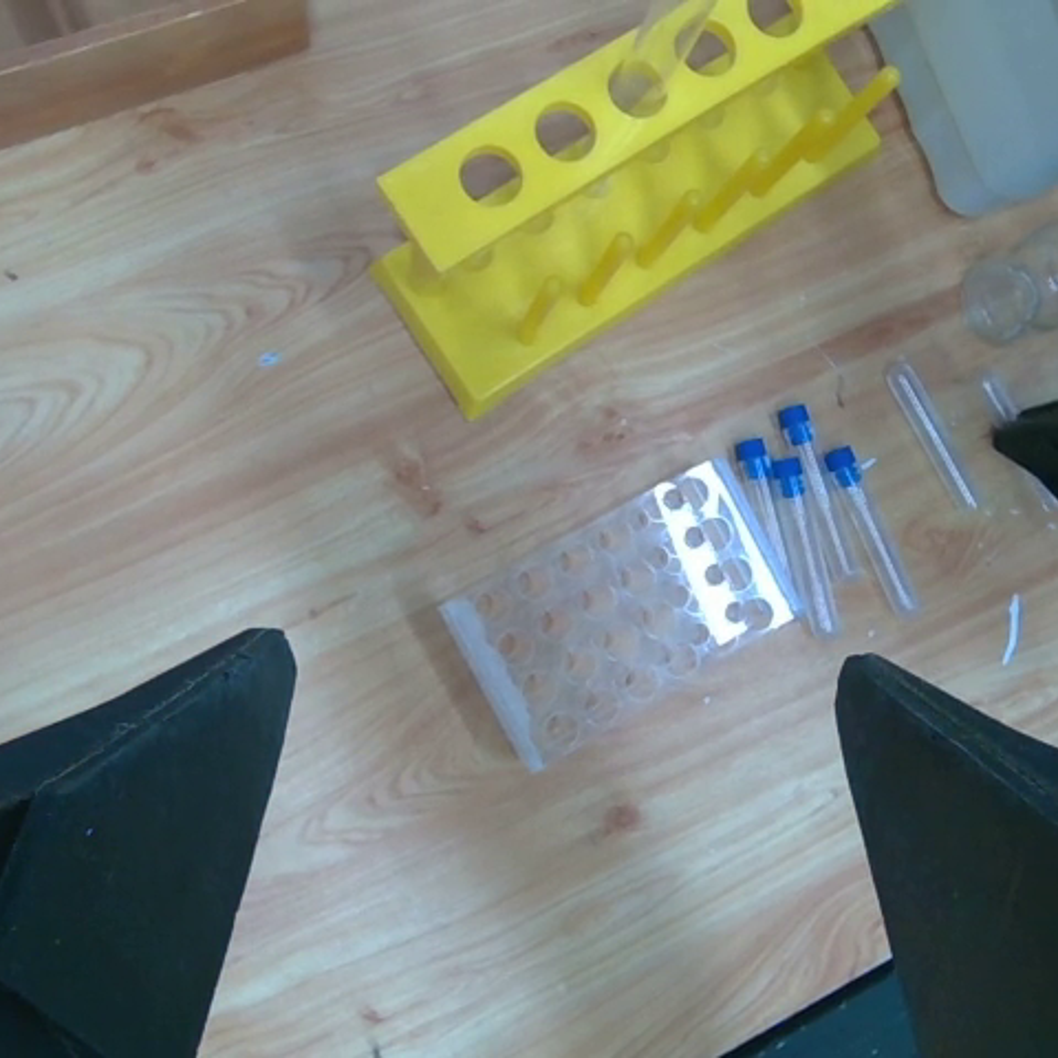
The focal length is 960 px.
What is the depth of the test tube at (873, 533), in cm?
45.1
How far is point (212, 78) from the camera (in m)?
0.396
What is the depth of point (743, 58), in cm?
34.5
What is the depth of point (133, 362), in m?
0.388
